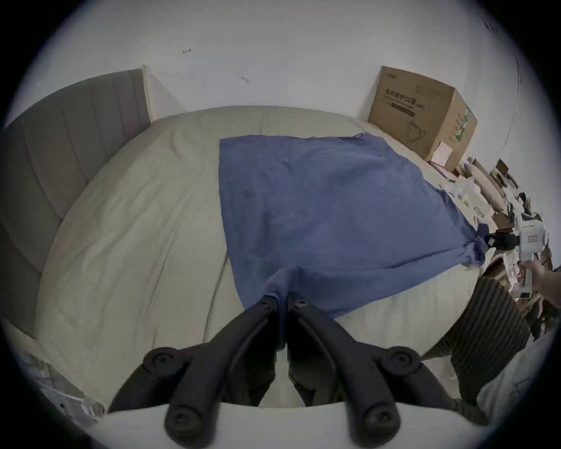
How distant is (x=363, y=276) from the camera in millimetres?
179

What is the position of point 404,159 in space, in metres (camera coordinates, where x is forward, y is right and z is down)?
(0.444, 0.431, -0.230)

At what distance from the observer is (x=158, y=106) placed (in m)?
0.64

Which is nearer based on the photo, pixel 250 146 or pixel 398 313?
pixel 398 313

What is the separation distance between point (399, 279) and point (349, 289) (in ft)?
0.29

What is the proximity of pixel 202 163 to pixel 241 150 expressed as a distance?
0.10 meters

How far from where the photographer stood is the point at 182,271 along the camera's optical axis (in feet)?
0.55

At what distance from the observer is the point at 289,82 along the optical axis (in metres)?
0.75

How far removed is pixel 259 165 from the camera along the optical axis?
30.9 centimetres

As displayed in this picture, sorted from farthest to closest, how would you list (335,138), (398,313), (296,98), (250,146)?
(296,98), (335,138), (250,146), (398,313)

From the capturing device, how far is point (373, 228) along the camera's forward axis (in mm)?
235

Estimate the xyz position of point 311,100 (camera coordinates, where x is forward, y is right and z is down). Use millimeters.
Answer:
(866, 199, -804)

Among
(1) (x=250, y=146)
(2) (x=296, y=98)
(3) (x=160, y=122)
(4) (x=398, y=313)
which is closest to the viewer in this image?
(4) (x=398, y=313)

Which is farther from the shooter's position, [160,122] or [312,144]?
[160,122]

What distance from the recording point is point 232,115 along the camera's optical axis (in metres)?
0.62

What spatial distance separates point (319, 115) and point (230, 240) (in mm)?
896

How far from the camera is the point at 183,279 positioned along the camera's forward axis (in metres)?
0.16

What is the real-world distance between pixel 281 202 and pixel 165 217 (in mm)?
182

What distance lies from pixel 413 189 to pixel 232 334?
461 mm

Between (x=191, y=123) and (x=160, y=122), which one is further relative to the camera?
(x=160, y=122)

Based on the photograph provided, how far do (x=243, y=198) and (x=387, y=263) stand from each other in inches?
9.17

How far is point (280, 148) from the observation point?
360 mm

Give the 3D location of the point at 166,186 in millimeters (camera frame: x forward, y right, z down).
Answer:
(260, -216, -74)
